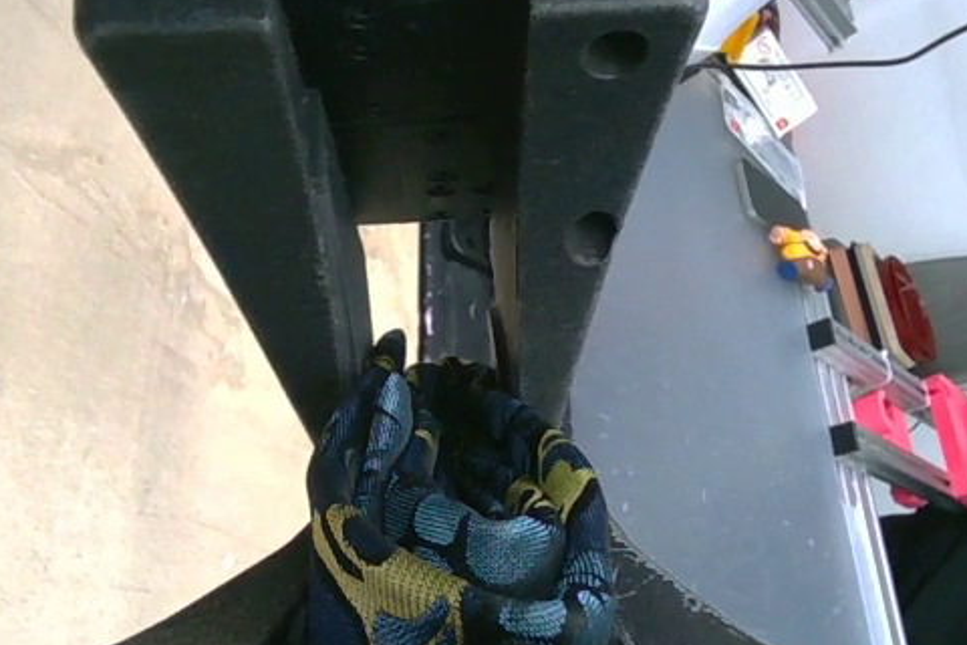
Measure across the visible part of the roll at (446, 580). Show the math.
True span ≈ 3.3 cm
Edges: (310, 577), (613, 584)
Span in the image = sqrt((613 - 310)^2 + (584 - 577)^2) = 303 px
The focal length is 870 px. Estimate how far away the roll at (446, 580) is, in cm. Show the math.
Distance = focal length * true span / span in the image = 870 * 3.3 / 303 = 9.5 cm
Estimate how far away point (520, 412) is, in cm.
13.2
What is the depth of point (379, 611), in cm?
8.9
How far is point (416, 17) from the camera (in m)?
0.109
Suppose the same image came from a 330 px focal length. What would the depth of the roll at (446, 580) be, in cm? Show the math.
Distance = focal length * true span / span in the image = 330 * 3.3 / 303 = 3.6 cm
